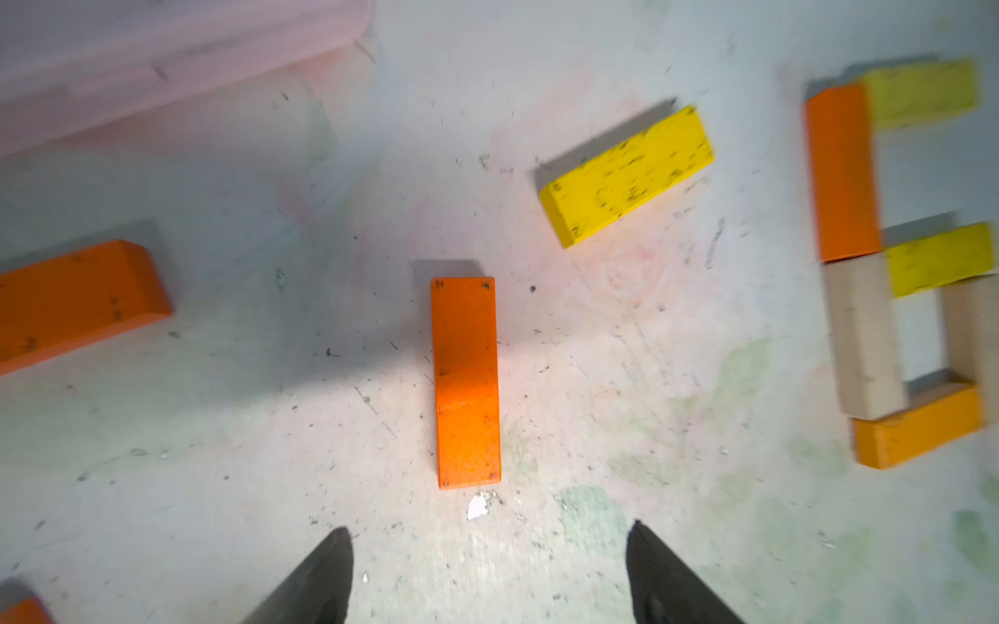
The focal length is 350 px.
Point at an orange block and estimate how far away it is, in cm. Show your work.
Location: (463, 297)
Edge pixels: (462, 278), (470, 485)
Apparent span = sqrt((470 - 462)**2 + (485 - 278)**2) = 207 px
Physical span ~ 8.5 cm
Depth = focal length * physical span / apparent span = 350 * 8.5 / 207 = 14.4 cm
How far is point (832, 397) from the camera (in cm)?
21.2
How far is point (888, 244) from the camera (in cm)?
21.6
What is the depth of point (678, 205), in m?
0.187
